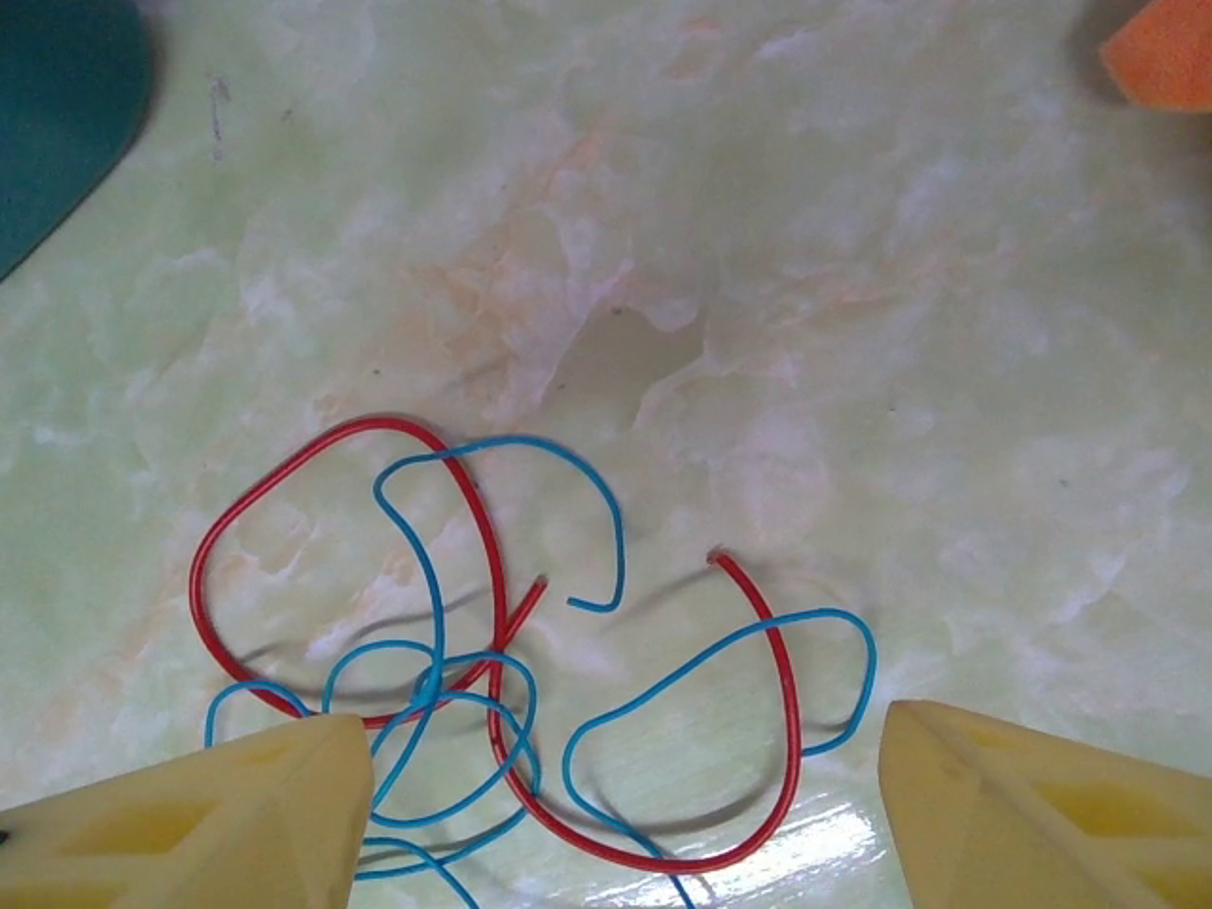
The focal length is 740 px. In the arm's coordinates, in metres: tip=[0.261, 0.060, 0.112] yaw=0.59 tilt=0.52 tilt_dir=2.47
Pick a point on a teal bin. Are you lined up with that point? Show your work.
Teal bin: pixel (72, 55)
Where the gripper would land: (688, 616)
Error right in the picture ≈ -0.149 m
Error up in the picture ≈ 0.146 m
Picture right, in the arm's axes = (cos(yaw), sin(yaw)) = (cos(0.59), sin(0.59)) = (0.831, 0.556)
Picture up, in the arm's axes = (-sin(yaw), cos(yaw)) = (-0.556, 0.831)
Move = error right × picture right + error up × picture up = -0.149 × (0.831, 0.556) + 0.146 × (-0.556, 0.831) = (-0.205, 0.038) m
Target = tip + move = (0.261, 0.060) + (-0.205, 0.038) = (0.056, 0.098) m
Distance to move = √((-0.205)² + 0.038²) = 0.208 m
Lined up (within 0.02 m)? 0.208 ≥ 0.02, so no
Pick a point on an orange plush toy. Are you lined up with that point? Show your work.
Orange plush toy: pixel (1159, 57)
Where the gripper would land: (688, 616)
Error right in the picture ≈ 0.109 m
Error up in the picture ≈ 0.125 m
Picture right, in the arm's axes = (cos(yaw), sin(yaw)) = (cos(0.59), sin(0.59)) = (0.831, 0.556)
Picture up, in the arm's axes = (-sin(yaw), cos(yaw)) = (-0.556, 0.831)
Move = error right × picture right + error up × picture up = 0.109 × (0.831, 0.556) + 0.125 × (-0.556, 0.831) = (0.021, 0.164) m
Target = tip + move = (0.261, 0.060) + (0.021, 0.164) = (0.282, 0.224) m
Distance to move = √(0.021² + 0.164²) = 0.165 m
Lined up (within 0.02 m)? 0.165 ≥ 0.02, so no
